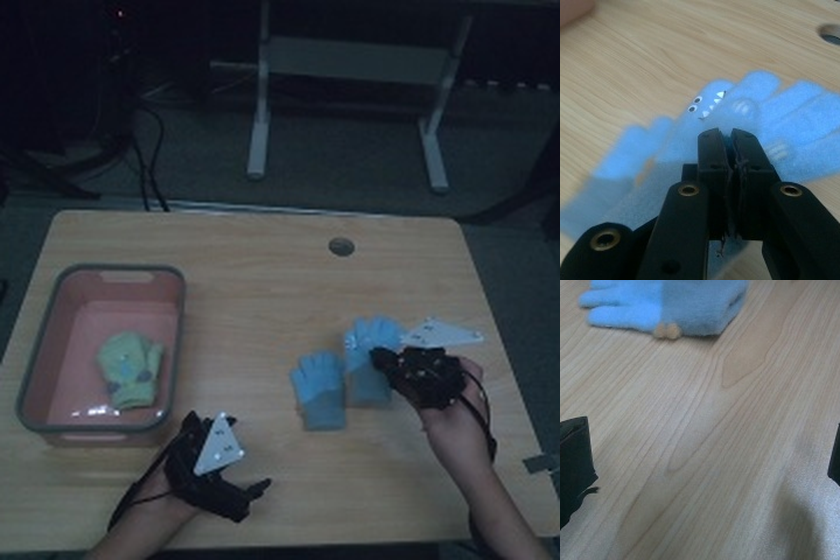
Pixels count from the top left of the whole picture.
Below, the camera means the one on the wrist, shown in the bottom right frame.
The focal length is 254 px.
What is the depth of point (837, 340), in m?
0.165
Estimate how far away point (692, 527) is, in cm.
10.5
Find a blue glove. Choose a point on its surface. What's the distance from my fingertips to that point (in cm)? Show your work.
Where the fingertips would meet: at (708, 437), depth ≈ 11.4 cm
Blue glove: at (667, 307), depth ≈ 17.4 cm
Forward = object depth - fingertip depth = 17.4 - 11.4 = 6.0 cm
Right of the fingertips ≈ -2.3 cm
Down from the fingertips ≈ -8.5 cm
Total distance = sqrt(forward^2 + right^2 + down^2) = sqrt(6.0^2 + (-2.3)^2 + (-8.5)^2) = 10.7 cm
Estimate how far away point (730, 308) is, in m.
0.172
